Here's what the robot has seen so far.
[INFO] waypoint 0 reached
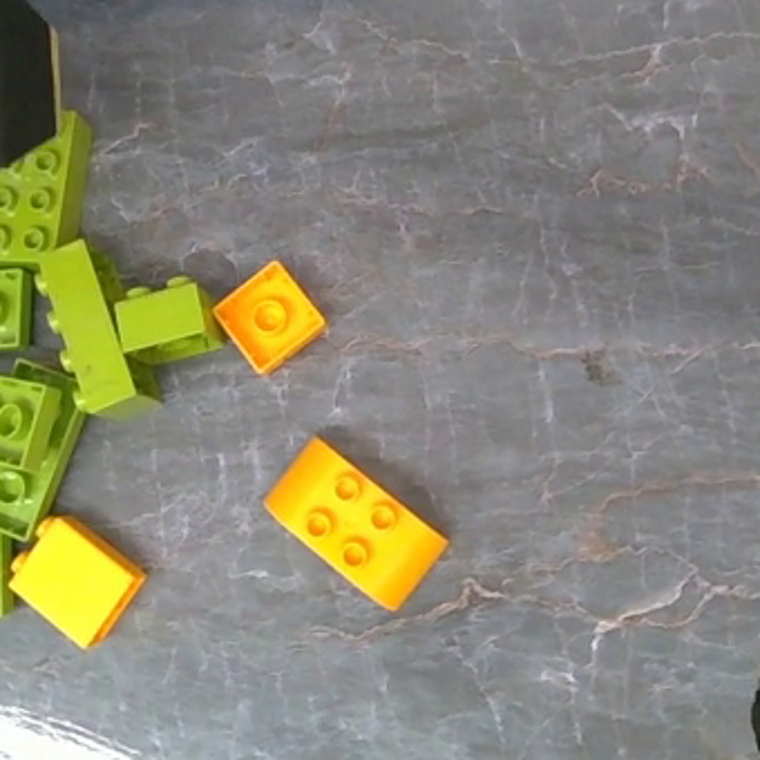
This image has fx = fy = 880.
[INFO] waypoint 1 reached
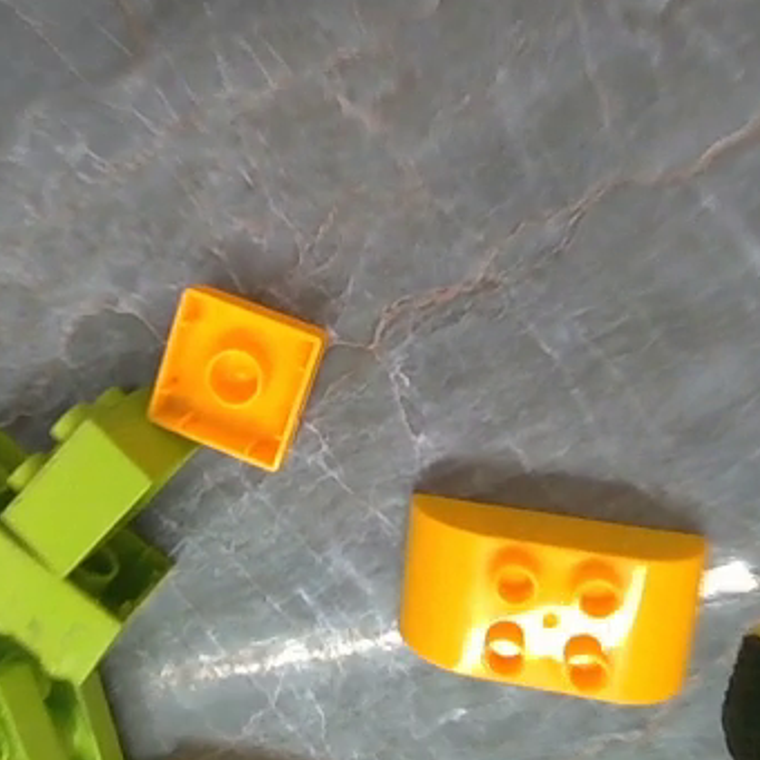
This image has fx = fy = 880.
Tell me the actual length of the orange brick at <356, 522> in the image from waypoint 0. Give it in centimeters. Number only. 6.0
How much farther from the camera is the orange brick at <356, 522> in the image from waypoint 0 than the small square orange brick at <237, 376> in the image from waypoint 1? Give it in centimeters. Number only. 11.7
